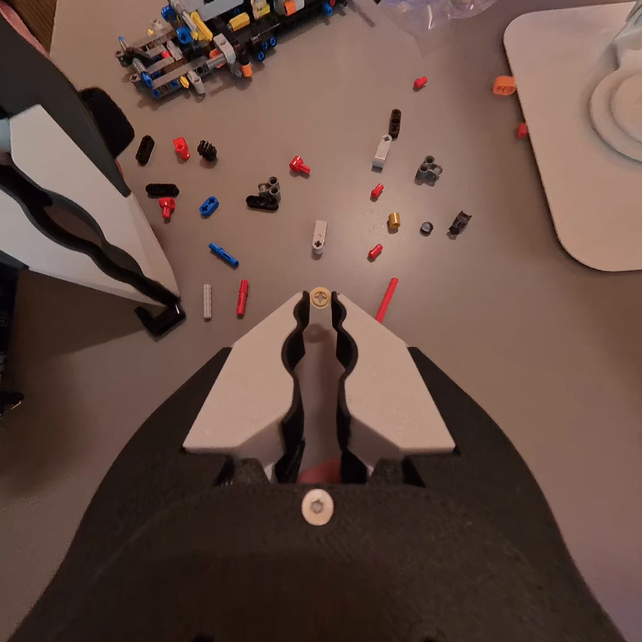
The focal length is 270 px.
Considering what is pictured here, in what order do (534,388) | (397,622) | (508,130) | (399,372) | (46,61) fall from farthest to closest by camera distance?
(508,130) → (534,388) → (46,61) → (399,372) → (397,622)

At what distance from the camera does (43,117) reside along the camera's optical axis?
0.367 ft

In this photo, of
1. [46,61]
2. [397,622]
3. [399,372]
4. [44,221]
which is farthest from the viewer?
[44,221]

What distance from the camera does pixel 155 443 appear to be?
6.4 centimetres

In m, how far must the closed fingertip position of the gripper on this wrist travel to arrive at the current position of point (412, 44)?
0.241

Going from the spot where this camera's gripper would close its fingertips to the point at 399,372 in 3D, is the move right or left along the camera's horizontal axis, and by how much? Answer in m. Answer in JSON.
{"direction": "right", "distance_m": 0.024}

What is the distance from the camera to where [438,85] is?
21.5cm

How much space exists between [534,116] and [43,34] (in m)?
0.828

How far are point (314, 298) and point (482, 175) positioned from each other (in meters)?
0.158

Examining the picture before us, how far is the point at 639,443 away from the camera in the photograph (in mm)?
153

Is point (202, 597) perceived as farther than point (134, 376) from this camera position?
No

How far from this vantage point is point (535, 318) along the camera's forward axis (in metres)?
0.172

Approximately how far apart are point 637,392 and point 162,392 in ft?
0.944

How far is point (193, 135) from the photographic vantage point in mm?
214

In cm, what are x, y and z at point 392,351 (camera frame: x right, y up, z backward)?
(2.5, -1.1, -9.3)

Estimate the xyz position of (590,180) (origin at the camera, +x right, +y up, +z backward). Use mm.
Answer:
(187, 98, -187)

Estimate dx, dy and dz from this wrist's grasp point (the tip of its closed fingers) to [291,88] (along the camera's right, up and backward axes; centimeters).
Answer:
(-2.5, 17.6, -6.8)

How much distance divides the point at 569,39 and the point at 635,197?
0.145 meters

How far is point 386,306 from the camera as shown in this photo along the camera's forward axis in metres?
0.174

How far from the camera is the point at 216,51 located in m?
0.219

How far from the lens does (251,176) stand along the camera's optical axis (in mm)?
204

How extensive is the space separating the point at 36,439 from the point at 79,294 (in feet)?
0.312

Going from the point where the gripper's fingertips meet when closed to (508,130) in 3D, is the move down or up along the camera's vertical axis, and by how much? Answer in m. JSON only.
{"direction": "up", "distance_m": 0.129}

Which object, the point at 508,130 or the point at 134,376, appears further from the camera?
the point at 508,130

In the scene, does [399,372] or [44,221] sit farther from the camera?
[44,221]

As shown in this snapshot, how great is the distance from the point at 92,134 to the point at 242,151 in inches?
4.29

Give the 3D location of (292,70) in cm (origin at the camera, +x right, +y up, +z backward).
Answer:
(-2.4, 20.9, -22.5)
